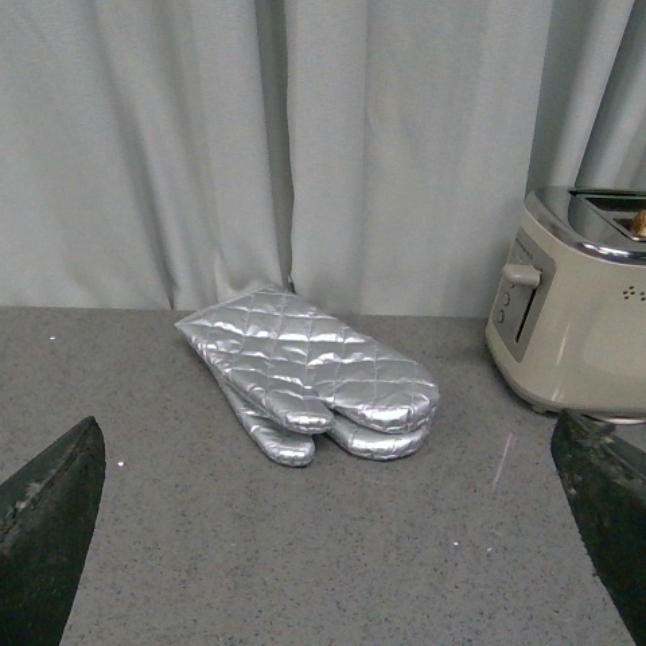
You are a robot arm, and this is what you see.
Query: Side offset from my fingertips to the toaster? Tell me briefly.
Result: Should be 10.7in to the right.
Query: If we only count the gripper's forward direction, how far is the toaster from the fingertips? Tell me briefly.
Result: Approximately 12.7in.
